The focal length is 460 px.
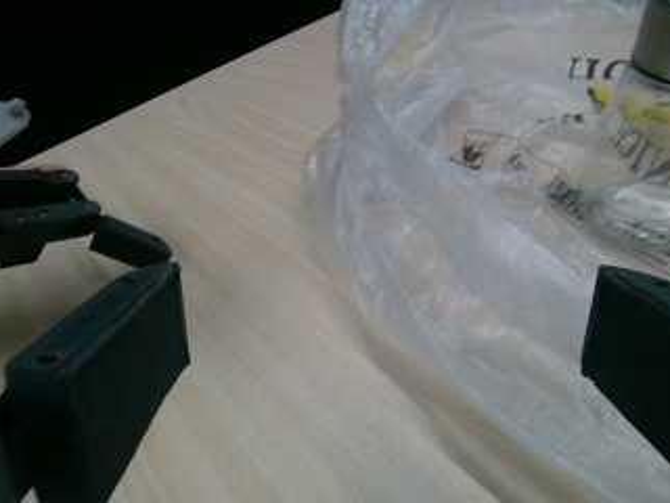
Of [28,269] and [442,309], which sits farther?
[28,269]

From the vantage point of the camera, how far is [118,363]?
0.069 metres

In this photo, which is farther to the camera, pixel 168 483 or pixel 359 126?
pixel 359 126

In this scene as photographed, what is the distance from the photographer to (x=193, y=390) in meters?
0.210

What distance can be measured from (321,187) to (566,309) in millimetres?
132

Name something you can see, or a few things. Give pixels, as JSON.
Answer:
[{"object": "bag", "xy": [440, 260]}]

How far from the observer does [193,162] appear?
349 millimetres

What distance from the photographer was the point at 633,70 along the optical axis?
7.25 inches

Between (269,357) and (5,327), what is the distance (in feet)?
0.530

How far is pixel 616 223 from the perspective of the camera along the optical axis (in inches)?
8.53

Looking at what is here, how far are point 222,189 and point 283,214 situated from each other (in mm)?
59

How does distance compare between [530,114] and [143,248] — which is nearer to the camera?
[143,248]

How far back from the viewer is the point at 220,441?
0.624 feet

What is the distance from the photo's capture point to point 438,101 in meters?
0.297

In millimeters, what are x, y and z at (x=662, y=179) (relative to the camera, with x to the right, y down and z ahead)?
(143, -32, 195)

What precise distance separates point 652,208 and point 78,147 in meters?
0.426

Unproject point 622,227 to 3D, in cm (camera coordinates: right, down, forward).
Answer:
(13.8, -1.2, 21.6)

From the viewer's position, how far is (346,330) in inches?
8.57
